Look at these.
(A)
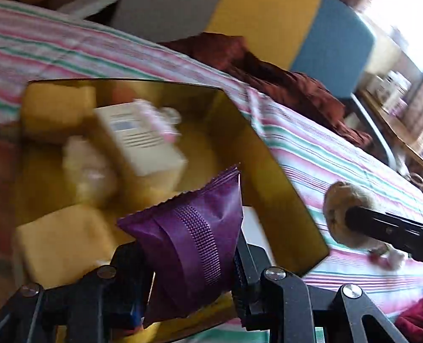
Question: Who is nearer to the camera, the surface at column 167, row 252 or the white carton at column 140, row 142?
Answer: The surface at column 167, row 252.

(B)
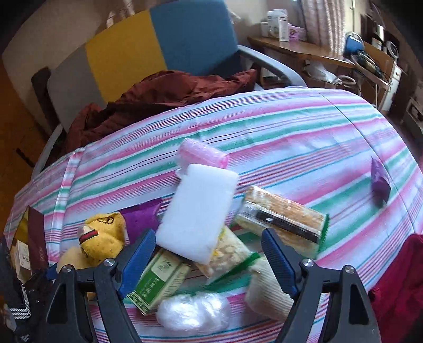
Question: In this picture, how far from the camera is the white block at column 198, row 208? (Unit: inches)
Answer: 6.0 inches.

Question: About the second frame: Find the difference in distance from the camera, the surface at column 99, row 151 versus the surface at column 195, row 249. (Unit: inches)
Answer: 6.6 inches.

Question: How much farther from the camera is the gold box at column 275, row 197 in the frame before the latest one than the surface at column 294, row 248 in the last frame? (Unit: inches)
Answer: 6.9 inches.

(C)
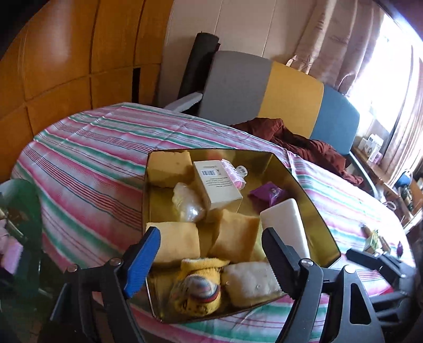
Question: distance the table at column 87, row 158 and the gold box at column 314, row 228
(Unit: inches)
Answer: 20.4 inches.

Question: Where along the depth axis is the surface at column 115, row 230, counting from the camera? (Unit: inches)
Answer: 8.3 inches.

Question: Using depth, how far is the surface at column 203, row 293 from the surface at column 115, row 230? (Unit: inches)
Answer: 6.5 inches.

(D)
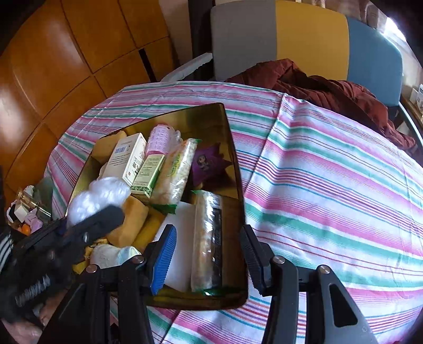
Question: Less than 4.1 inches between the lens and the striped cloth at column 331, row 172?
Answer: No.

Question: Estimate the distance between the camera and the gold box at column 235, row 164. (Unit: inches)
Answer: 6.8 inches.

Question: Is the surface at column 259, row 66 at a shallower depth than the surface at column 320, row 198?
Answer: No.

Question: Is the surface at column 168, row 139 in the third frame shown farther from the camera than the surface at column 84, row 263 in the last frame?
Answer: Yes.

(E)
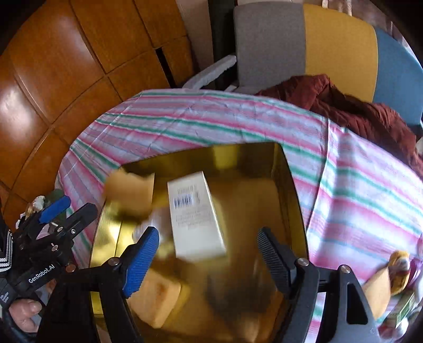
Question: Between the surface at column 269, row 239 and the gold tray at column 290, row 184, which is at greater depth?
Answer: The gold tray at column 290, row 184.

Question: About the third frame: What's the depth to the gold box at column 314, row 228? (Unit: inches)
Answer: 9.6 inches.

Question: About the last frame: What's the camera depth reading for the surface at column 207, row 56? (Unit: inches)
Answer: 39.6 inches.

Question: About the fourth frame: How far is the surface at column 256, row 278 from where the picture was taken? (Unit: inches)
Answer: 2.9 inches.

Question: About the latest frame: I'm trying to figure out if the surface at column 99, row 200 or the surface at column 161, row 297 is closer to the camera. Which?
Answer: The surface at column 161, row 297.

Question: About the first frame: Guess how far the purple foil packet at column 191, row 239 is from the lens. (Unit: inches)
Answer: 3.2 inches.

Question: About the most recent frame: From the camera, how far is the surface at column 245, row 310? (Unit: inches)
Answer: 5.9 inches.

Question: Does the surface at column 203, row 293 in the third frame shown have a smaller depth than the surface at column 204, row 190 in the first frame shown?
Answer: No.

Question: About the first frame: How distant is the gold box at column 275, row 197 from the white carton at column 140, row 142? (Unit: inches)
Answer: 6.9 inches.

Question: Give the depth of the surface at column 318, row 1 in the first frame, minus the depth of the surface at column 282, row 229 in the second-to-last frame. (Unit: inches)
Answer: 26.7 inches.

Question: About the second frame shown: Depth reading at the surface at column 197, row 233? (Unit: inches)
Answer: 5.6 inches.

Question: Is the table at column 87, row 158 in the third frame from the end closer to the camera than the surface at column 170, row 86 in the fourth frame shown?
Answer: Yes.

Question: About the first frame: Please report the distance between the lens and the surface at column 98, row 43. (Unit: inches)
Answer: 16.7 inches.

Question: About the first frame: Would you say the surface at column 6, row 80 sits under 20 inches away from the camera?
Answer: Yes.

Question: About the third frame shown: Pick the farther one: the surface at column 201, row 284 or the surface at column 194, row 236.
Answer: The surface at column 194, row 236.

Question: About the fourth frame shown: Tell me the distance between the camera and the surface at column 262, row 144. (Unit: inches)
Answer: 9.7 inches.

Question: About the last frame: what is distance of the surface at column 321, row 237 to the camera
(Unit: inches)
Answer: 6.9 inches.

